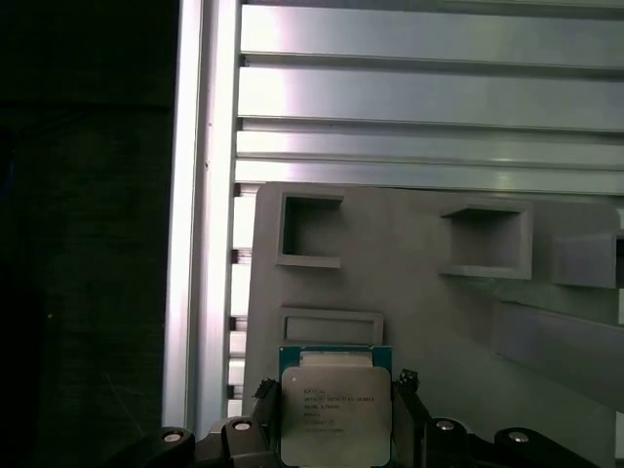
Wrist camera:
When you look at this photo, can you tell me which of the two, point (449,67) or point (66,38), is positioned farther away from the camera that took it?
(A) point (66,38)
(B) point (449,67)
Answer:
A
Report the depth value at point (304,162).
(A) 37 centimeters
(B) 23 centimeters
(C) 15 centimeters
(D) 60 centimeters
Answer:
B
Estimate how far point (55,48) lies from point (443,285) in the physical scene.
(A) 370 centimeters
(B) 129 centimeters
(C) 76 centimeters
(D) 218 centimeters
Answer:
B
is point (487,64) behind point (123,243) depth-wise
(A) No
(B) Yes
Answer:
A
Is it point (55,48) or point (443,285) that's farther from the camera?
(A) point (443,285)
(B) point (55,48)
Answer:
B
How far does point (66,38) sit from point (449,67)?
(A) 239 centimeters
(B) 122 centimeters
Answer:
B
